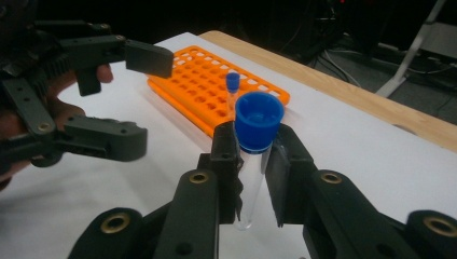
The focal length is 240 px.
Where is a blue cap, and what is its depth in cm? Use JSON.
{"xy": [259, 109], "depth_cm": 6.9}
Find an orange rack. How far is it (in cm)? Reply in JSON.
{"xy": [192, 90], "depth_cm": 36.5}
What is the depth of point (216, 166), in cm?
6.9
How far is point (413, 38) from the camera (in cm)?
172.6
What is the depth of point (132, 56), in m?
0.195
